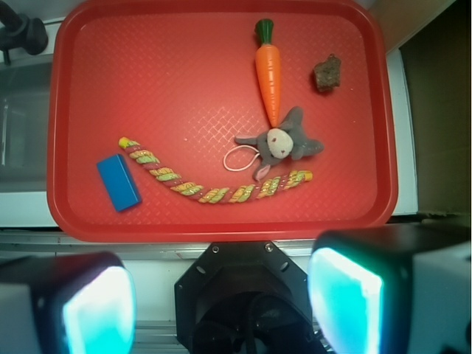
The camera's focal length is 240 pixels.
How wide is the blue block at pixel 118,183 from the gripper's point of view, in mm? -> About 32 mm.
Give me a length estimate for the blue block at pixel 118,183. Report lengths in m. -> Around 0.06 m, longest side.
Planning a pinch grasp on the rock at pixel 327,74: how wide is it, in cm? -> I'd put it at 3 cm.
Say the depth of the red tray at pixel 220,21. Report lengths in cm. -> I'd estimate 30 cm.
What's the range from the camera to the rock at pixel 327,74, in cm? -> 27 cm, roughly.
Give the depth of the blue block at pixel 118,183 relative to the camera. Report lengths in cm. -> 28 cm, roughly.
